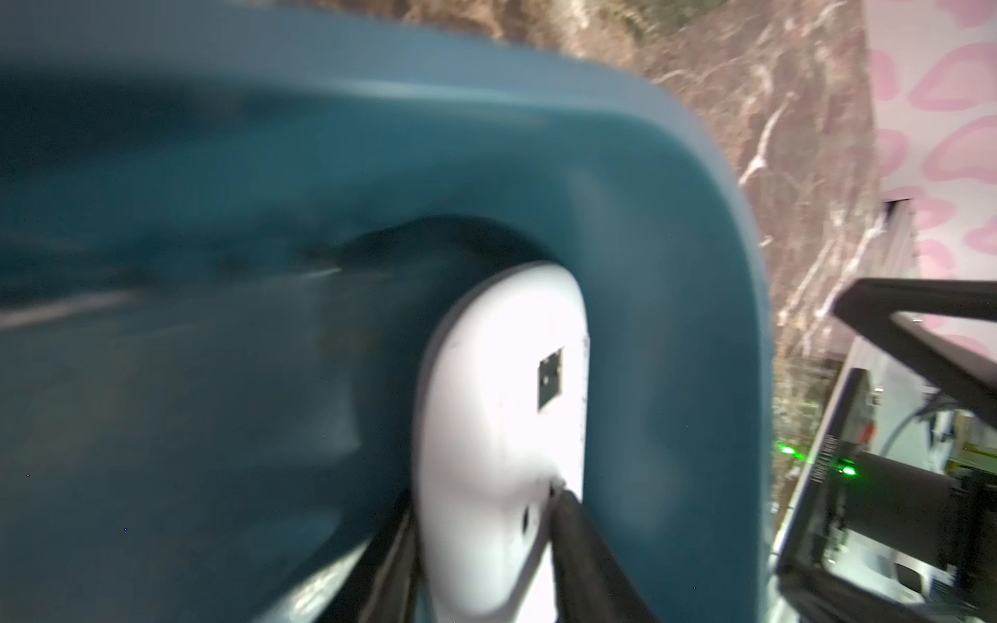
The sideways and vertical offset from the gripper's axis to the white mouse at pixel (496, 404) is 0.2 centimeters right and 3.7 centimeters up.
